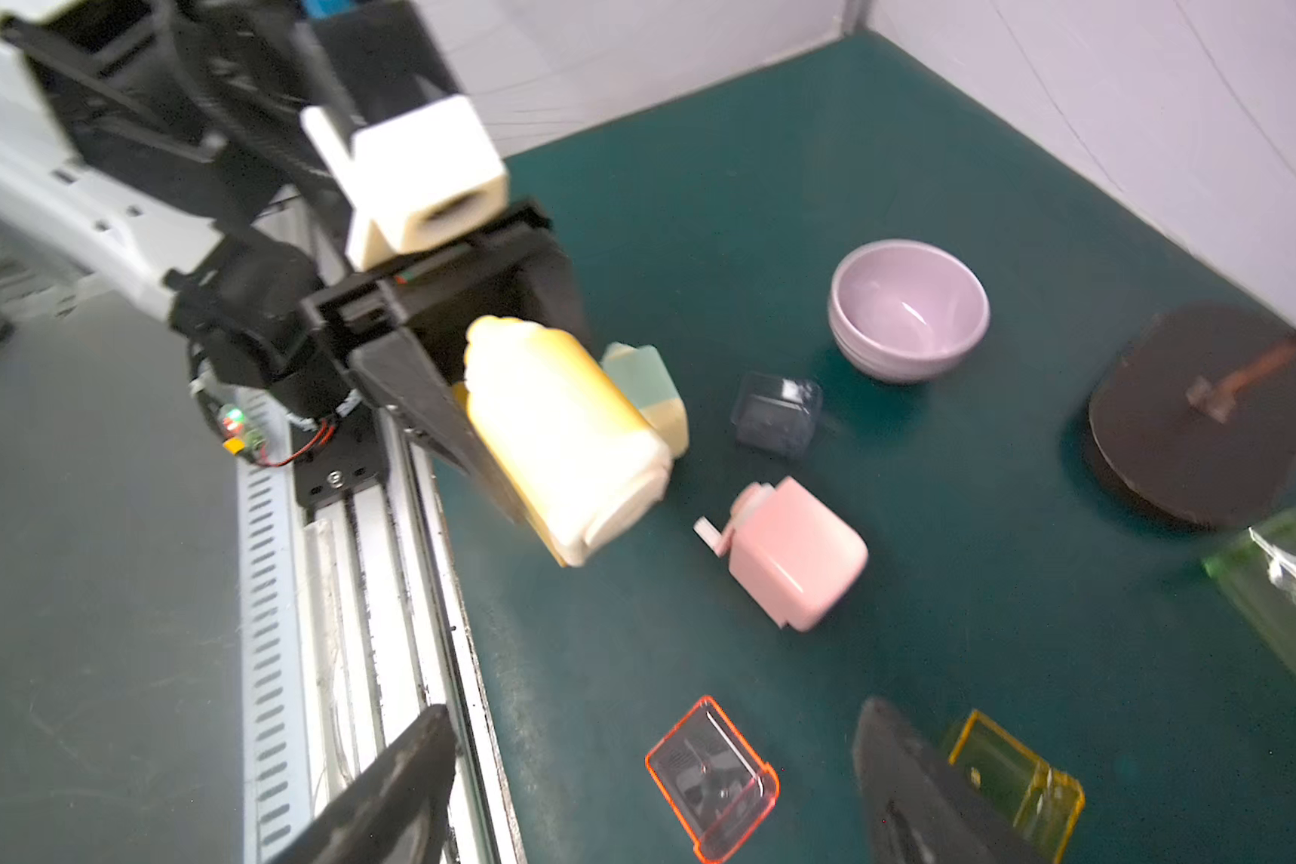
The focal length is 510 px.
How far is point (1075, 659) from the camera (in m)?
0.32
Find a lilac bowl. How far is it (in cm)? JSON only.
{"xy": [907, 299], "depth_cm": 43.1}
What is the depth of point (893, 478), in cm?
38.7
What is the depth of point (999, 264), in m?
0.48
